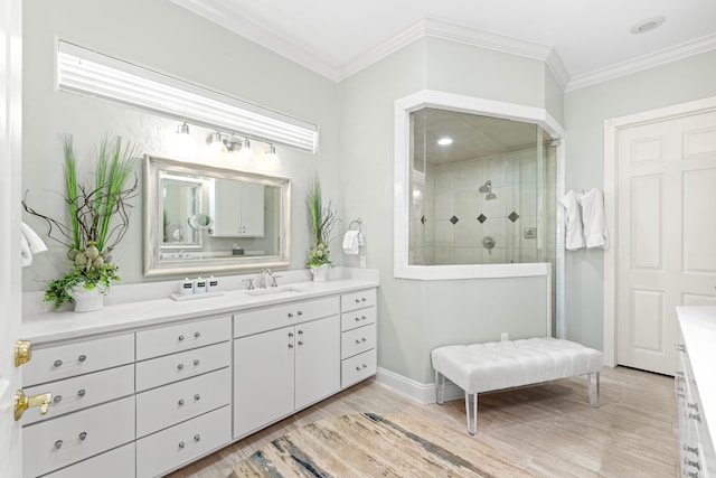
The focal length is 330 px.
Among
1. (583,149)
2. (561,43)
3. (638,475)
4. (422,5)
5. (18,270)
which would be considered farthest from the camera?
(583,149)

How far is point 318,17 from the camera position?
8.61 ft

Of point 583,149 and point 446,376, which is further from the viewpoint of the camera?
point 583,149

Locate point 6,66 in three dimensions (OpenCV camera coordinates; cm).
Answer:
(-70, -34, 66)

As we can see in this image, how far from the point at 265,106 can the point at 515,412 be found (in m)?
3.12

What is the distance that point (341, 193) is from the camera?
11.1 feet

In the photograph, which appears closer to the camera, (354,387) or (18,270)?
(18,270)

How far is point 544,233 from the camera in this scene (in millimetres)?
3324

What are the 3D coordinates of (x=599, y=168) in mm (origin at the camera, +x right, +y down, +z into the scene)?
(2470, -722, 3422)

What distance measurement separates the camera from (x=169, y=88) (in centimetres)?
229

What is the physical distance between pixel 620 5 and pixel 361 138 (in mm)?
2182

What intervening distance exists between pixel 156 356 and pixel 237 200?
1.33 metres

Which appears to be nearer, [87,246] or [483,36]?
[87,246]

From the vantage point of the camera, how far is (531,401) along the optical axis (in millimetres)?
2645

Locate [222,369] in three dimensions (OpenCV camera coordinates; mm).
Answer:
(-782, 753, 1922)

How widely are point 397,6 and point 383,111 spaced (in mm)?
780

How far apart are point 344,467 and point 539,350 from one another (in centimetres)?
189

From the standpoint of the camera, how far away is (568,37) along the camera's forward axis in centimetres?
287

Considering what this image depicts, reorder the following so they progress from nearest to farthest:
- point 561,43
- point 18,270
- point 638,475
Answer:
point 18,270 → point 638,475 → point 561,43

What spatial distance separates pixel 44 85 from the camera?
1.81 metres

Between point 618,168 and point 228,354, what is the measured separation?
3.89m

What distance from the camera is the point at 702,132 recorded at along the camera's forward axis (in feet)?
9.64

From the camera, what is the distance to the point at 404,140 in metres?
2.85
